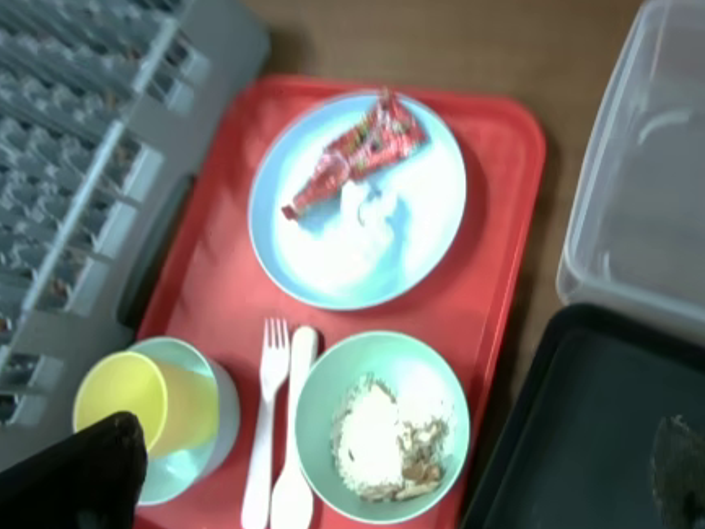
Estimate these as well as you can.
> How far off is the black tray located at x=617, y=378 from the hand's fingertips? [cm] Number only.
29.8
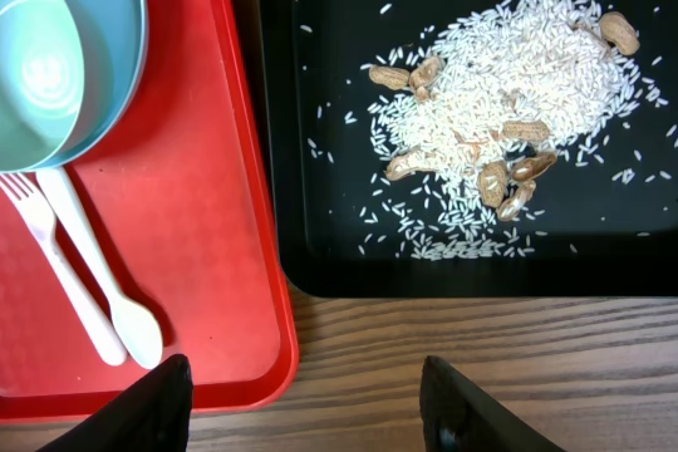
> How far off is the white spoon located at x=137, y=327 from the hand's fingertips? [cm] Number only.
22.8
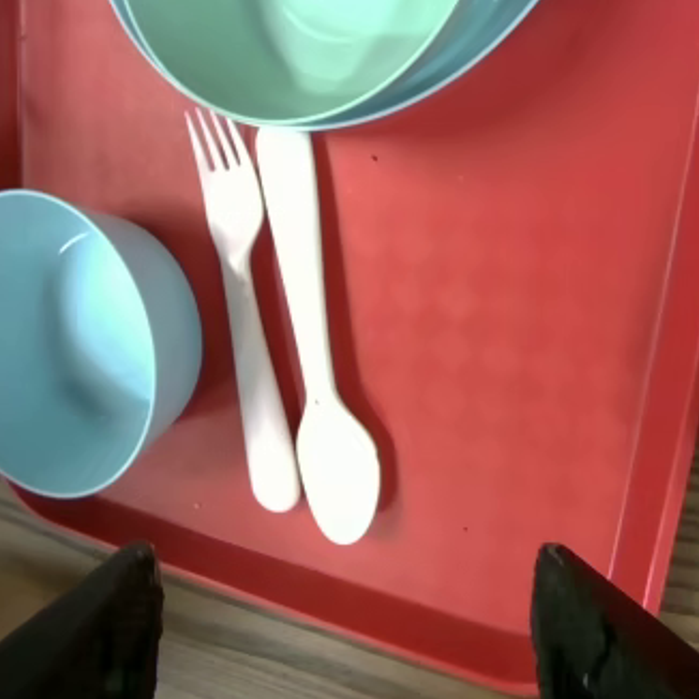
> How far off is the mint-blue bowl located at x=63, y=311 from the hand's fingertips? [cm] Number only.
25.8
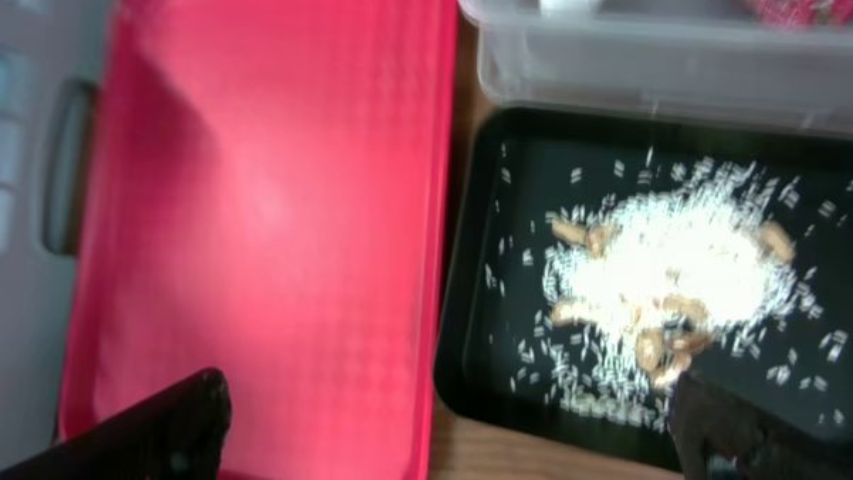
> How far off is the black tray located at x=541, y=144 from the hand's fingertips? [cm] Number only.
23.2
